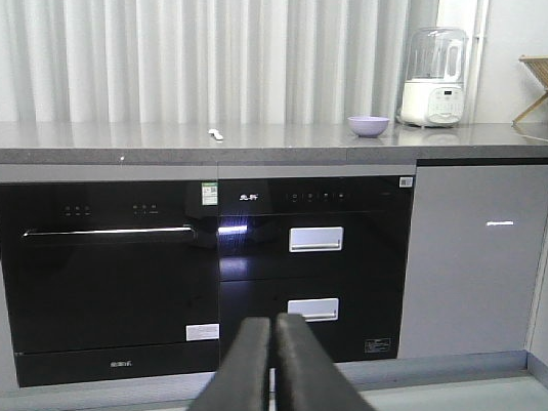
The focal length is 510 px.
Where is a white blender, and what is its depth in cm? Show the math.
Pixel: (434, 94)
Edges: (406, 75), (462, 77)
Size in pixels = √((462 - 406)² + (77 - 75)²) = 56 px
True size ≈ 20.9 cm
Distance from the camera = focal length × true size / size in pixels = 510 × 20.9 / 56 = 190.3 cm
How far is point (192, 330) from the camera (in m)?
1.523
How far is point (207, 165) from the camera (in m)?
1.383
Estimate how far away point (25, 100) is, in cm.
187.7
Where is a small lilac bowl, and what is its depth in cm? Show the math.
Pixel: (364, 125)
Edges: (349, 126), (386, 126)
Size in pixels = 386 - 349 = 37 px
True size ≈ 11.4 cm
Distance from the camera = focal length × true size / size in pixels = 510 × 11.4 / 37 = 157.1 cm
